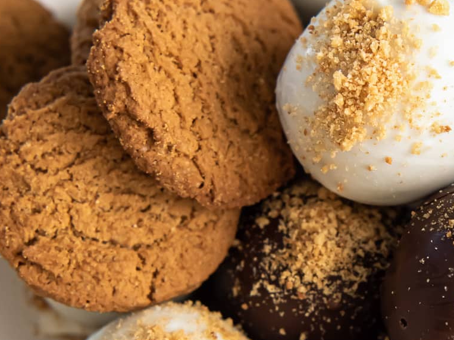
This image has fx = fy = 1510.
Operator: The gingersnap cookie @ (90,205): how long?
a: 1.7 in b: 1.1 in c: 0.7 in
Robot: a
